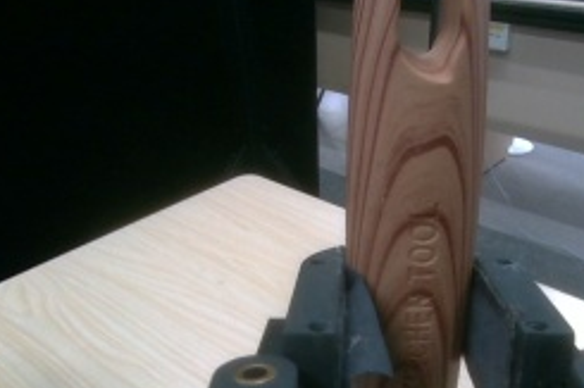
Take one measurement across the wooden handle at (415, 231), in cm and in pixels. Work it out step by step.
Actual size ≈ 2.2 cm
Edges: (347, 229), (473, 234)
Size in pixels = sqrt((473 - 347)^2 + (234 - 229)^2) = 126 px
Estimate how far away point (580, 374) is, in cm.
7.1
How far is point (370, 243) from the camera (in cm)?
9.2
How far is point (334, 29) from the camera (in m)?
1.533
